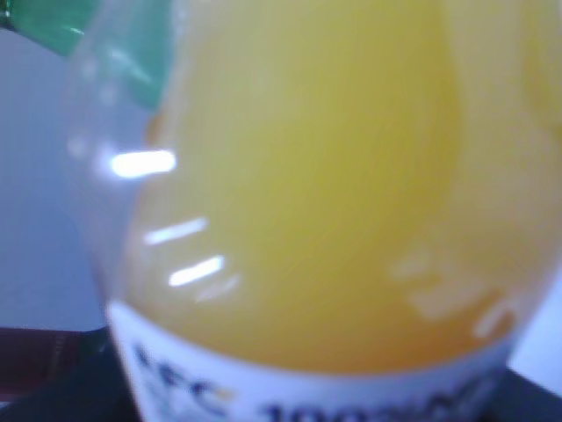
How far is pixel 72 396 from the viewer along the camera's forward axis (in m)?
0.067

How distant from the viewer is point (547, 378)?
0.171 m

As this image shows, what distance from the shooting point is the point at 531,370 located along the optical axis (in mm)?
178

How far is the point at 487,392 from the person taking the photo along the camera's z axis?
0.069m

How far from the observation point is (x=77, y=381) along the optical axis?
72 mm

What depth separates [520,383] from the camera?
7.2cm

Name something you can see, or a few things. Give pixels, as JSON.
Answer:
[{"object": "bottle", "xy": [308, 192]}]
